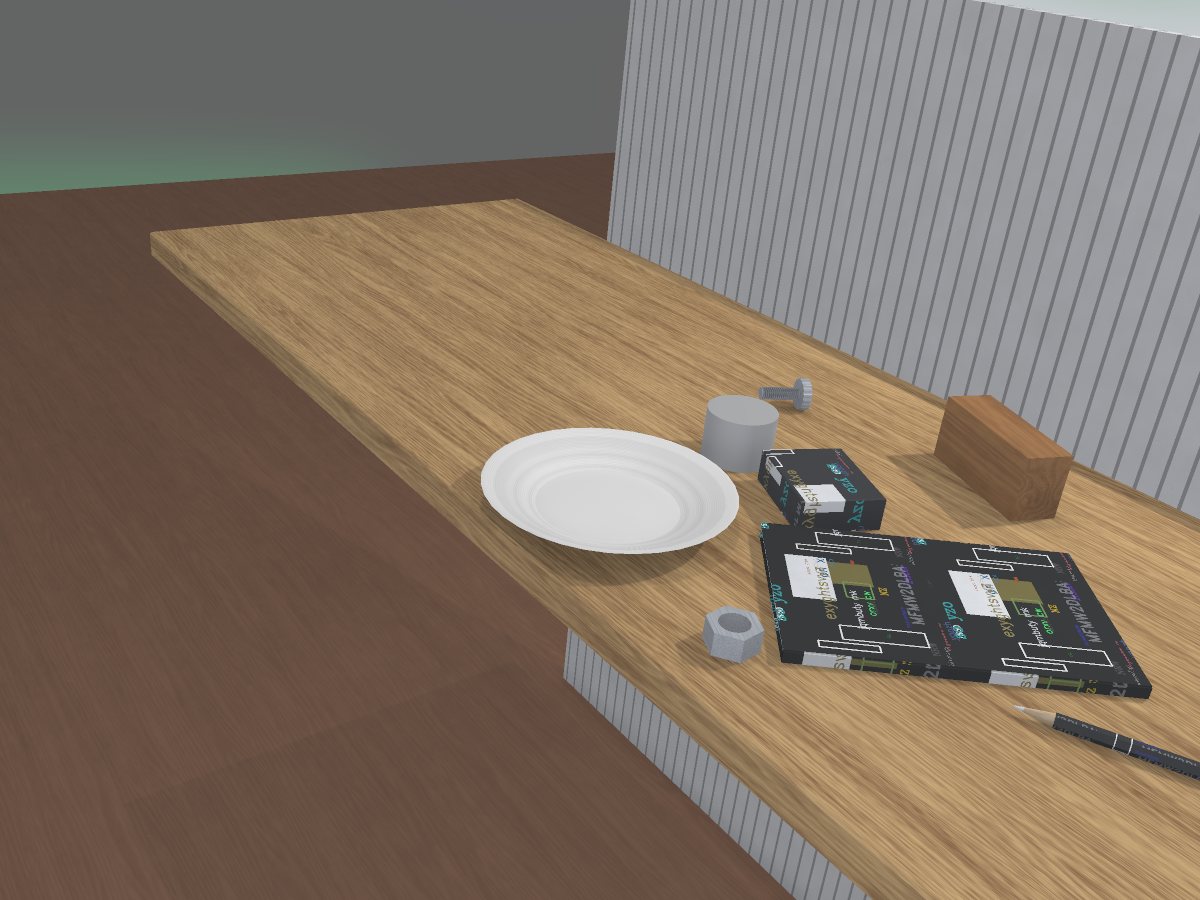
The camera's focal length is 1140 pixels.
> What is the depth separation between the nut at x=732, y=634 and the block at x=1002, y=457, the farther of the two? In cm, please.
20.4
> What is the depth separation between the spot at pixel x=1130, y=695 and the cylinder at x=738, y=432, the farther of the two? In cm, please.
20.5
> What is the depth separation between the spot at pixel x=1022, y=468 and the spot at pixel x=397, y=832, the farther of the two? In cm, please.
89.2
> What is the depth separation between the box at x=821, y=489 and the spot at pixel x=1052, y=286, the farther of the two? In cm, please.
33.2
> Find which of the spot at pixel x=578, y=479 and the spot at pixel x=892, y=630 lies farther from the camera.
spot at pixel x=578, y=479
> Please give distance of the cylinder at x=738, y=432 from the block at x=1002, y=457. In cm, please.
20.6
